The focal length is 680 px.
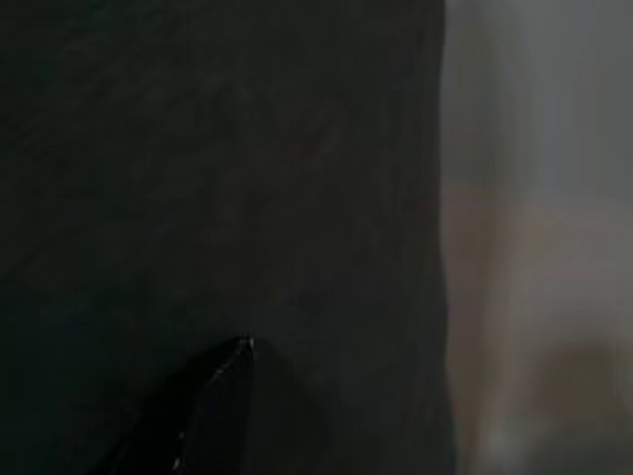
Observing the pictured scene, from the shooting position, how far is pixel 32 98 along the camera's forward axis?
0.287 feet

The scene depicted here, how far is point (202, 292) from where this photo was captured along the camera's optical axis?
0.105m

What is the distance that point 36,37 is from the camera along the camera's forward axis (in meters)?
0.087

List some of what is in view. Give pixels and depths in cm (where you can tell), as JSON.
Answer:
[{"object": "chair seat", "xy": [618, 210]}, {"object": "pillow", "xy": [133, 178], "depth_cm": 9.7}]

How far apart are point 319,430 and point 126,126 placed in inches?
2.57

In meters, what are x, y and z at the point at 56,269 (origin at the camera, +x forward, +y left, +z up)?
(0.091, 0.033, -0.004)

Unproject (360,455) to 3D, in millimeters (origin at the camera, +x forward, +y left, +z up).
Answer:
(140, -9, -45)

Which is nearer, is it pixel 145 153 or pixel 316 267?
pixel 145 153

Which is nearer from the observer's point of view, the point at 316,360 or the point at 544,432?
the point at 316,360

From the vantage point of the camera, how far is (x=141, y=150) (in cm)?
9.9

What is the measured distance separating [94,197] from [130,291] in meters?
0.014

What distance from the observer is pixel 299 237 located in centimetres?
12.6

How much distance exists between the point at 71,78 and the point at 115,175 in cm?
1.3

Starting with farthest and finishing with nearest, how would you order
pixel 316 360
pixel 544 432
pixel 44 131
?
pixel 544 432
pixel 316 360
pixel 44 131

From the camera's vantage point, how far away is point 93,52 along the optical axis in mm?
91

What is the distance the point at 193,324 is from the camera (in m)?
0.103

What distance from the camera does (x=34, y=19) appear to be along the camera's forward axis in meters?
0.087

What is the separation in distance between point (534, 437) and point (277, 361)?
203 mm
